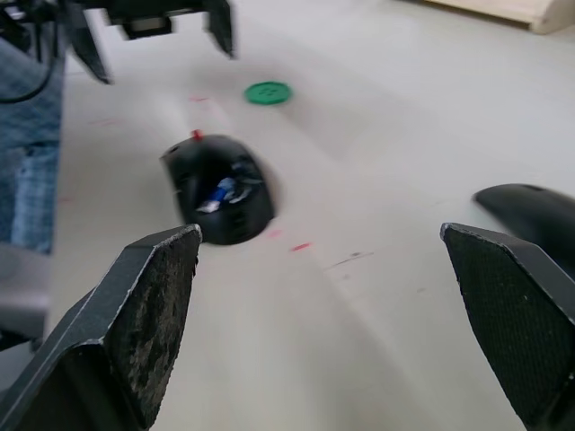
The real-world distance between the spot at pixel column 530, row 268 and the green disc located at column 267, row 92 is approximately 0.32 m.
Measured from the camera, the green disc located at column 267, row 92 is 0.35 m away.
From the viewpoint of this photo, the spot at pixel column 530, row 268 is 0.07 m away.
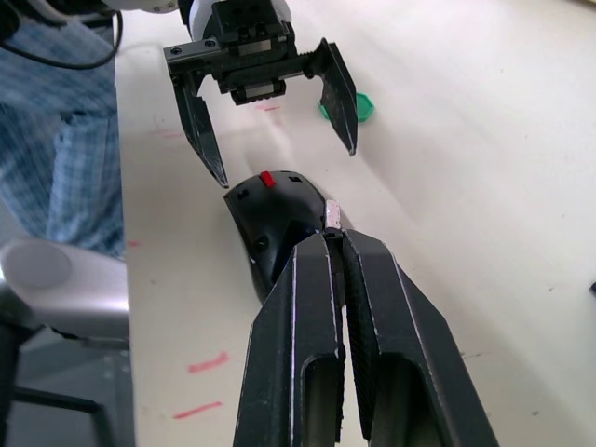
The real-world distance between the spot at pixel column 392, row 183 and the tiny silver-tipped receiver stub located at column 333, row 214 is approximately 0.17 m.
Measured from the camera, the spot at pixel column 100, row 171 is 0.74 m away.
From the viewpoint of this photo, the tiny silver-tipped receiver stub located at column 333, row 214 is 0.11 m away.
